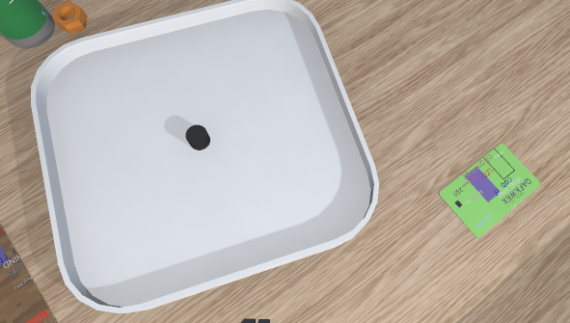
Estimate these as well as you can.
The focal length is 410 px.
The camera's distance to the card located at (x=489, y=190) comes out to 379mm.
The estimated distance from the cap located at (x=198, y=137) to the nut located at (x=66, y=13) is 203mm.
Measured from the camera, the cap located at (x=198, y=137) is 387mm away.
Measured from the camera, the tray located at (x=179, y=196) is 383mm away.
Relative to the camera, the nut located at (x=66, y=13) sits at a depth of 449mm.
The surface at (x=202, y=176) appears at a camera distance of 389mm.
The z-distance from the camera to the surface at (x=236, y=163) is 392mm.
